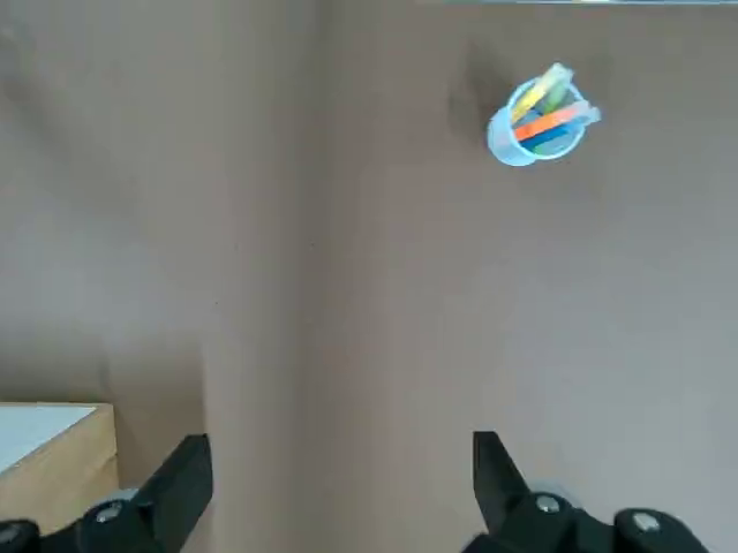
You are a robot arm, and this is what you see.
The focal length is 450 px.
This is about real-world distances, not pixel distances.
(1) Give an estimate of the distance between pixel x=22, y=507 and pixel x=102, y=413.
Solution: Roughly 0.153 m in a straight line.
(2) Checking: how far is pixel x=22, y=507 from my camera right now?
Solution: It's 0.477 m away.
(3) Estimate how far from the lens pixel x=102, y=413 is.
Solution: It's roughly 0.619 m from the lens.
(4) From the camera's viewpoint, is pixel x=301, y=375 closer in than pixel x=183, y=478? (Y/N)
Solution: N.
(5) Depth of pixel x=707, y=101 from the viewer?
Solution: Approximately 0.582 m.
